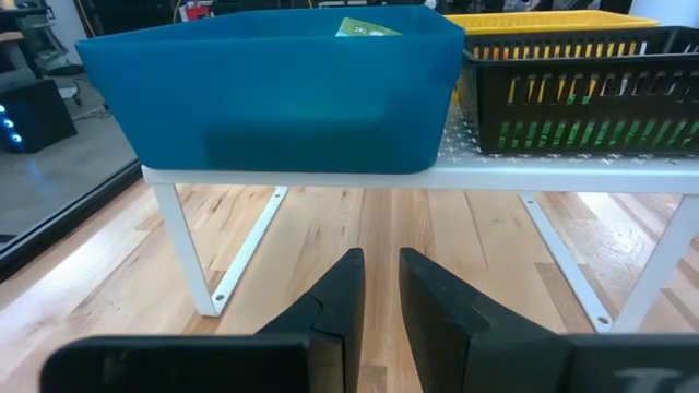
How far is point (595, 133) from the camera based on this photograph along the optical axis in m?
0.187

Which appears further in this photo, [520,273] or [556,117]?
[520,273]

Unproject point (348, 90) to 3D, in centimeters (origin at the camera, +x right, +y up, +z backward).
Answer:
(-0.1, 4.9, -15.8)

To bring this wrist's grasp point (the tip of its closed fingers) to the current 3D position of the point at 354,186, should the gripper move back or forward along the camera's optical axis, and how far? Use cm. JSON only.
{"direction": "forward", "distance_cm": 8.6}

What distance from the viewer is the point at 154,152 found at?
19.6 centimetres

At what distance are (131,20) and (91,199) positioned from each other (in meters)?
5.370

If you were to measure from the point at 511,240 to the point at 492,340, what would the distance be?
1.074 ft

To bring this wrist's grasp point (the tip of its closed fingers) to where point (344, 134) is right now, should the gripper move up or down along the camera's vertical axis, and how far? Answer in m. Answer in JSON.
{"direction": "up", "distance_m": 0.051}

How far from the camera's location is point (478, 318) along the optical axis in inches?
2.51

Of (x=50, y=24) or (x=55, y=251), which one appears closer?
(x=55, y=251)

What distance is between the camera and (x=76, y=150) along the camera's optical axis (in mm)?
3019

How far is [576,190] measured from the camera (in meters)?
0.191

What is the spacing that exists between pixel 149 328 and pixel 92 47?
0.703ft

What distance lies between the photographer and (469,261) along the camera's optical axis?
0.330 meters

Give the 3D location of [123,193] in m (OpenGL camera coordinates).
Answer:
(-0.309, 0.008, -0.476)

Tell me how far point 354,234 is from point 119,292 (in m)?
0.226

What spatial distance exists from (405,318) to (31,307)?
1.202ft

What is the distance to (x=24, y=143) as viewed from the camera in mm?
2973

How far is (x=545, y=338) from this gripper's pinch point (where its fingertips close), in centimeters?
7.1

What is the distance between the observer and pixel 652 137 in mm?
185

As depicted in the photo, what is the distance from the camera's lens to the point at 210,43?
15.4 centimetres

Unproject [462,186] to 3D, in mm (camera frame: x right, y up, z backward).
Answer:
(61, 8, -196)

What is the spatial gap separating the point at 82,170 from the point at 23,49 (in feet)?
7.277

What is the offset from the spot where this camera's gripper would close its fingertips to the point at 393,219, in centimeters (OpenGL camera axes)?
(3.6, -0.3, -28.4)

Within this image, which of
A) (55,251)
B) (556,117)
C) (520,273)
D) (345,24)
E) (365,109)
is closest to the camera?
(365,109)

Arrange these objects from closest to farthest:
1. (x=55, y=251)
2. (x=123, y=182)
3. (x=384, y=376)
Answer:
(x=384, y=376) < (x=55, y=251) < (x=123, y=182)

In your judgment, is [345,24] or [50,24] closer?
[345,24]
